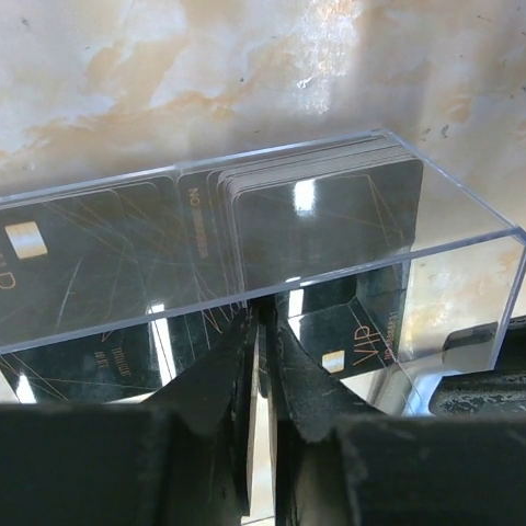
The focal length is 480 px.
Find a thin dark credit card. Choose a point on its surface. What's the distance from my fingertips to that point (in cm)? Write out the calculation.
Where the fingertips would meet: at (259, 324), depth ≈ 14.9 cm
Thin dark credit card: at (37, 265), depth ≈ 13.8 cm
Forward = object depth - fingertip depth = 13.8 - 14.9 = -1.1 cm
Right of the fingertips ≈ -6.5 cm
Down from the fingertips ≈ -1.9 cm
Distance = √(forward² + right² + down²) = √((-1.1)² + (-6.5)² + (-1.9)²) = 6.9 cm
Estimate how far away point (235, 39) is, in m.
0.122
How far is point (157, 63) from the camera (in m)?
0.121
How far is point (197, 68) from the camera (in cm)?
12.4
